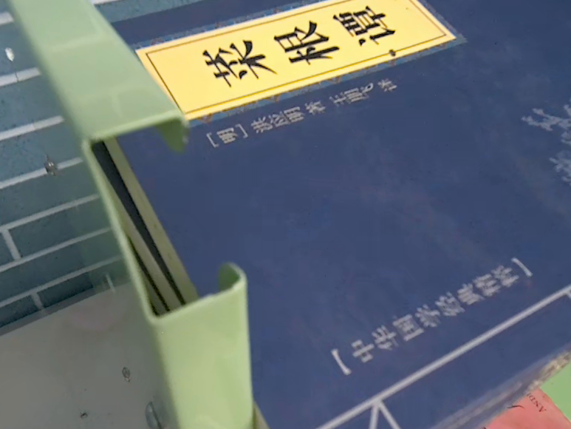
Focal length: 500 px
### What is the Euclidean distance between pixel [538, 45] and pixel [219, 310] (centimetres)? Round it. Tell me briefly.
Pixel [219, 310] lies at a distance from pixel [538, 45] of about 17 centimetres.

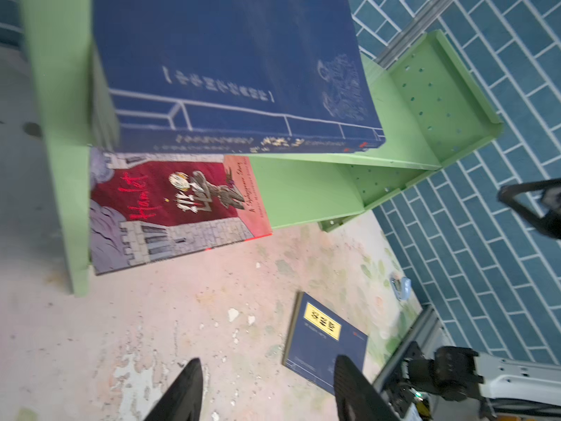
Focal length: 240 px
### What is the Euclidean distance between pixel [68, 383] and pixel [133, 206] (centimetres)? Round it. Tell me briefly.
Pixel [133, 206] lies at a distance from pixel [68, 383] of about 19 centimetres.

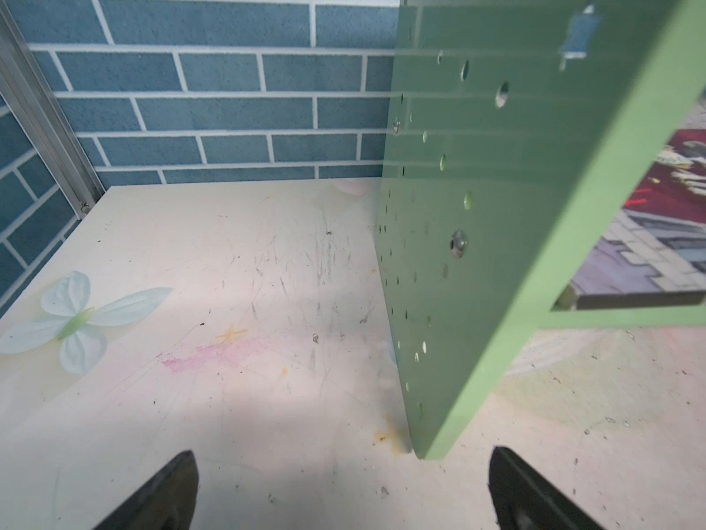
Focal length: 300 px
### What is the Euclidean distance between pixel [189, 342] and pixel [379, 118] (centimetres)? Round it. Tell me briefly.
Pixel [379, 118] lies at a distance from pixel [189, 342] of about 35 centimetres.

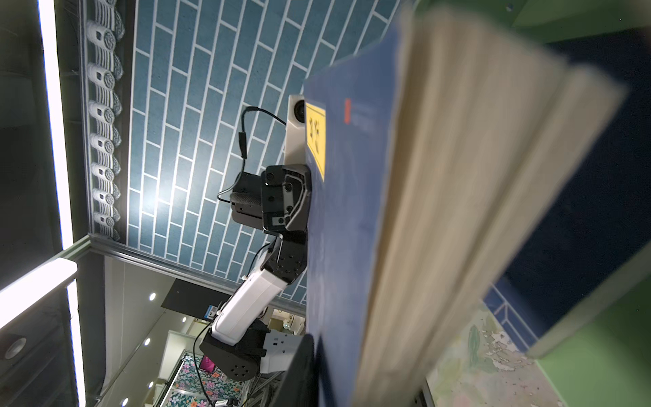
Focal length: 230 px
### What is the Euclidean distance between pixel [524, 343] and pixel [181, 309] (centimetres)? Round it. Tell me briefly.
Pixel [181, 309] lies at a distance from pixel [524, 343] of about 105 centimetres.

